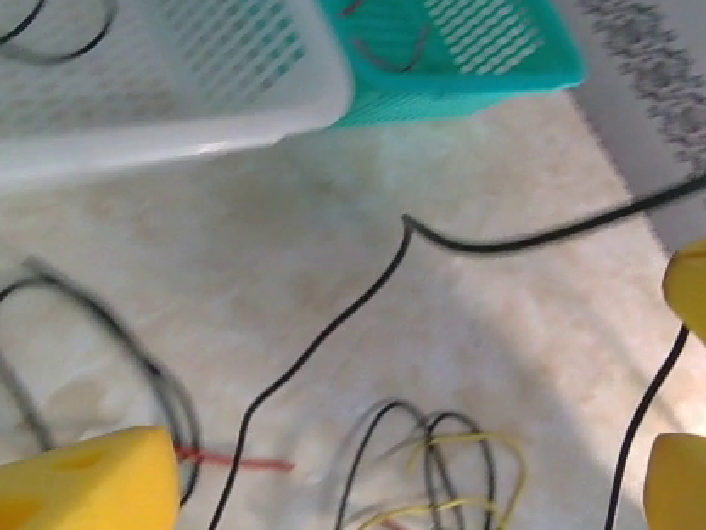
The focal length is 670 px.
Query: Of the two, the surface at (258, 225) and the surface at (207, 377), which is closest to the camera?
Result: the surface at (207, 377)
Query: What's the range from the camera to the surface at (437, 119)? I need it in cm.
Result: around 56.2 cm
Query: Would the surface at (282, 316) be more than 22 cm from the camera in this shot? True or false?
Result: true
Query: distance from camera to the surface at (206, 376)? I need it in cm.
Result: around 36.0 cm
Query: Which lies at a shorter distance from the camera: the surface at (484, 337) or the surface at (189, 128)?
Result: the surface at (189, 128)
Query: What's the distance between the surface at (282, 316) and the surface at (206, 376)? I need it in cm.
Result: around 6.0 cm
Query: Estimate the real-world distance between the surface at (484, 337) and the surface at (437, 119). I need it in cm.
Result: around 19.4 cm
